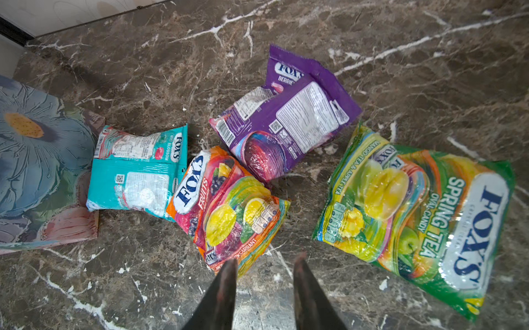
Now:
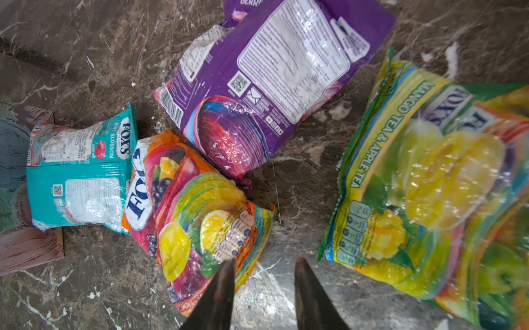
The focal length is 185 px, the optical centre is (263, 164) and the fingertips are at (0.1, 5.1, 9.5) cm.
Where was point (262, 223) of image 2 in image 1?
[283, 208]
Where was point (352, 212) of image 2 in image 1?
[335, 209]
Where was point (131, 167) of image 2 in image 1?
[179, 168]
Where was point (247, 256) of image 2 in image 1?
[271, 229]
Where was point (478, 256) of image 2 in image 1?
[399, 235]
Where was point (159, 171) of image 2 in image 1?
[218, 171]
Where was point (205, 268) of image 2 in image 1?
[243, 235]
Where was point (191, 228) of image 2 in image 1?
[238, 208]
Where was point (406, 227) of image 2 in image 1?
[364, 218]
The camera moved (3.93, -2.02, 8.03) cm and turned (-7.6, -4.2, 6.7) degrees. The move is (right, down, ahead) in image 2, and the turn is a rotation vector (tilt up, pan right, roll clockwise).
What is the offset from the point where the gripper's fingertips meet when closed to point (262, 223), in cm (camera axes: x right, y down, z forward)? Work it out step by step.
In image 1: (283, 208)
Lens distortion: small
With the camera's turn undone = (283, 208) rotated by (7.6, 4.2, -6.7) degrees = (300, 180)
Parallax in y = 180 - 223 = -43 px
Pixels from centre = 180 - 164 = 16 px
Depth = (focal length × move down - pixels from centre × move ahead) / parallax = (185 × (-2.02) - 16 × 8.03) / (-43) = (-373.7 - 128.48) / (-43) = -502.18 / (-43) = 11.7 cm
Right of the camera ≈ -0.1 cm
Down from the camera ≈ 3.5 cm
Offset = (right, down, depth) - fingertips = (-0.1, 3.5, 11.7) - (0.1, 5.1, 9.5) = (-0.2, -1.6, 2.2) cm
If I closed now, would that point be between the fingertips? no
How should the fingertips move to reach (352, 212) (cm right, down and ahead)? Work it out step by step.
In image 1: (335, 209)
Lens distortion: small
With the camera's turn undone = (335, 209) rotated by (7.6, 4.2, -6.7) degrees = (353, 175)
Parallax in y = 175 - 212 = -37 px
Pixels from centre = 175 - 164 = 11 px
Depth = (focal length × move down - pixels from centre × move ahead) / parallax = (185 × (-2.02) - 11 × 8.03) / (-37) = (-373.7 - 88.33) / (-37) = -462.03 / (-37) = 12.5 cm
Right of the camera = (x - centre x) × depth / focal length = (352 - 263) × 12.5 / 185 = 6.0 cm
Down from the camera = (y - centre y) × depth / focal length = (212 - 164) × 12.5 / 185 = 3.2 cm
Offset = (right, down, depth) - fingertips = (6.0, 3.2, 12.5) - (0.1, 5.1, 9.5) = (5.9, -1.9, 3.0) cm
If I closed now, would that point be between the fingertips? no
